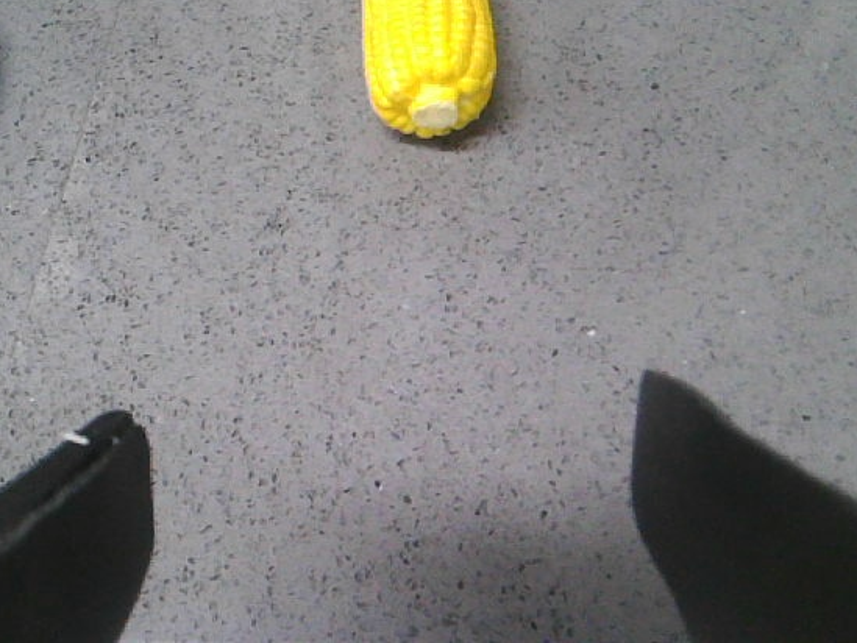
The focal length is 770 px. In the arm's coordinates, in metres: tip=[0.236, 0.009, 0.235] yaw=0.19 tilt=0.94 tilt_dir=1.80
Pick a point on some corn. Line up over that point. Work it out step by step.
Corn: pixel (426, 11)
Where the gripper would land: (424, 604)
Error right in the picture ≈ 0.010 m
Error up in the picture ≈ 0.195 m
Picture right, in the arm's axes = (cos(yaw), sin(yaw)) = (cos(0.19), sin(0.19)) = (0.982, 0.189)
Picture up, in the arm's axes = (-sin(yaw), cos(yaw)) = (-0.189, 0.982)
Move = error right * picture right + error up * picture up = 0.010 * (0.982, 0.189) + 0.195 * (-0.189, 0.982) = (-0.027, 0.193) m
New position = tip + move = (0.236, 0.009) + (-0.027, 0.193) = (0.209, 0.202) m
Length of the move = sqrt((-0.027)^2 + 0.193^2) = 0.195 m
Lined up before the move (within 0.02 m)? 0.195 >= 0.02, so no
